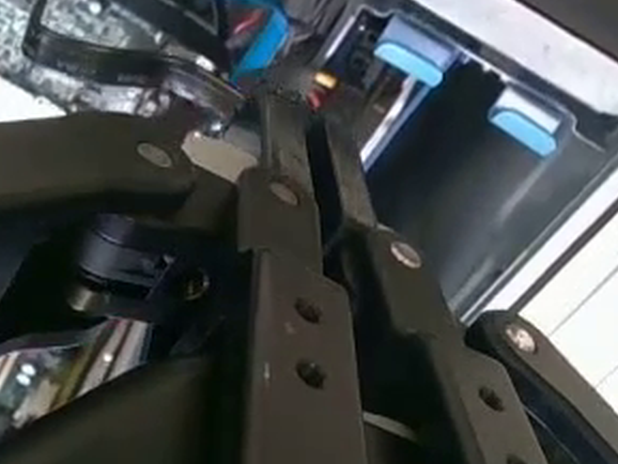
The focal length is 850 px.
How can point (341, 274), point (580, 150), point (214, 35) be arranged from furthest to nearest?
point (214, 35) > point (580, 150) > point (341, 274)

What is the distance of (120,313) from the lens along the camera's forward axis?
11.1 centimetres

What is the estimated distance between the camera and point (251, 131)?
0.149m

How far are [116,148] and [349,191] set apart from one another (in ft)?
0.162

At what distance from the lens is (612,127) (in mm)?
196

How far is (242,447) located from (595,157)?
0.504 feet

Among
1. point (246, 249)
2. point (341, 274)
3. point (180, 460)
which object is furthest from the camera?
point (341, 274)

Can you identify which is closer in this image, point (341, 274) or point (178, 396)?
point (178, 396)

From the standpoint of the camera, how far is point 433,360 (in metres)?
0.102

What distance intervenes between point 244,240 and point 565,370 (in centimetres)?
4.8

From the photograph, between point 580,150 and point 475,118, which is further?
point 475,118

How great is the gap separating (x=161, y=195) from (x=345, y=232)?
3.7 centimetres

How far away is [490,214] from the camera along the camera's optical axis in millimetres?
251

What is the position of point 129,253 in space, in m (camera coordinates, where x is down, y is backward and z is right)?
(0.003, -0.110, -0.023)

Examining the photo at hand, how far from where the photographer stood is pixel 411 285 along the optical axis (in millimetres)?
123

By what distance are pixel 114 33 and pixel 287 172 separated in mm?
238

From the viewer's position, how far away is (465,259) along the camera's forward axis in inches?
9.87

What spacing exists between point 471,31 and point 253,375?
0.115m

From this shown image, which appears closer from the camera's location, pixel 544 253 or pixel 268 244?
pixel 268 244

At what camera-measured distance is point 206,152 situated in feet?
0.425

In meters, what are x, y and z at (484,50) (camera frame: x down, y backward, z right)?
(-0.041, -0.192, 0.040)

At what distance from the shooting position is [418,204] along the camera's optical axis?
1.012 ft

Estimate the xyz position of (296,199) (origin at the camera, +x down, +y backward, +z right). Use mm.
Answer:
(-5, -128, -2)
